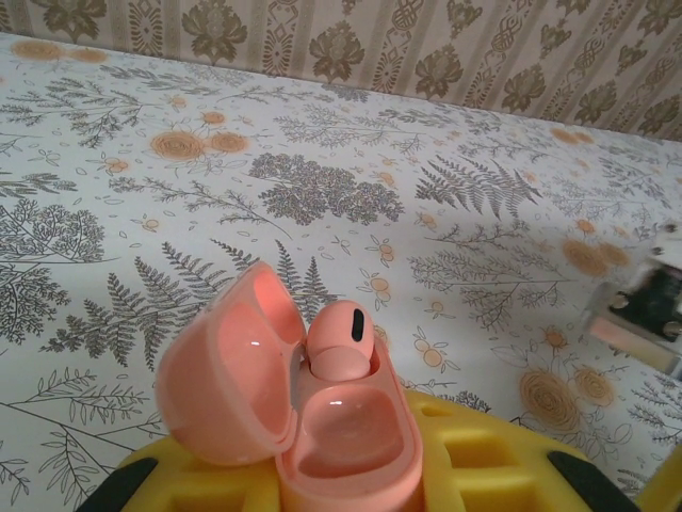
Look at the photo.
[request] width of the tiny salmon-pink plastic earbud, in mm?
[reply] 15 mm.
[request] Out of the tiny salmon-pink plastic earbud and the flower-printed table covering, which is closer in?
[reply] The tiny salmon-pink plastic earbud.
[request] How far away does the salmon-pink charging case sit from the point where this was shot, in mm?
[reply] 60 mm.
